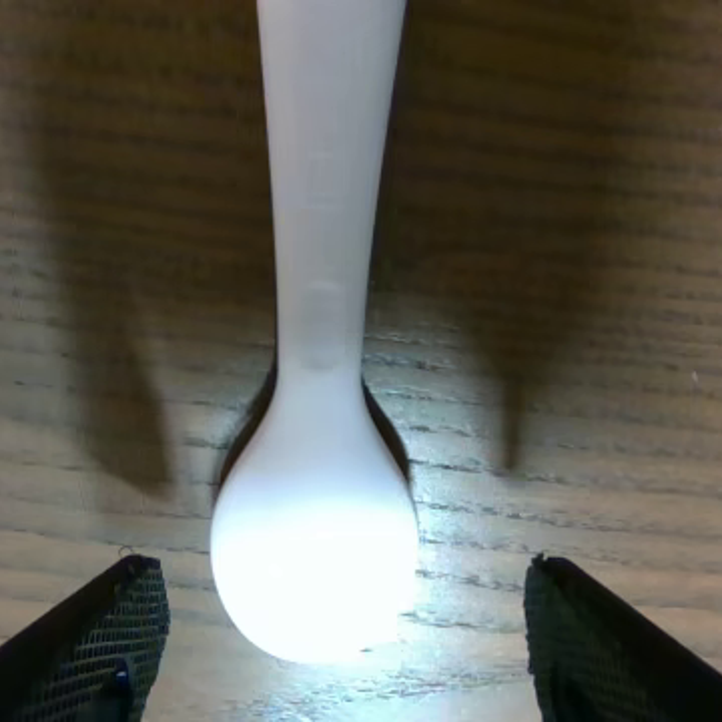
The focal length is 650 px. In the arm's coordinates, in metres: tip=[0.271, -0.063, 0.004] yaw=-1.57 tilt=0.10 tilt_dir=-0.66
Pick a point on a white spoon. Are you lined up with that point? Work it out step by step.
White spoon: pixel (313, 518)
Where the gripper would land: (330, 584)
Gap right in the picture ≈ -0.002 m
Gap up in the picture ≈ 0.010 m
Picture right, in the arm's axes = (cos(yaw), sin(yaw)) = (cos(-1.57), sin(-1.57)) = (0.001, -1.000)
Picture up, in the arm's axes = (-sin(yaw), cos(yaw)) = (1.000, 0.001)
Move = gap right * picture right + gap up * picture up = -0.002 * (0.001, -1.000) + 0.010 * (1.000, 0.001) = (0.010, 0.002) m
Target = tip + move = (0.271, -0.063) + (0.010, 0.002) = (0.281, -0.061) m
Length of the move = sqrt(0.010^2 + 0.002^2) = 0.010 m
Lined up (within 0.02 m)? 0.010 < 0.02, so yes
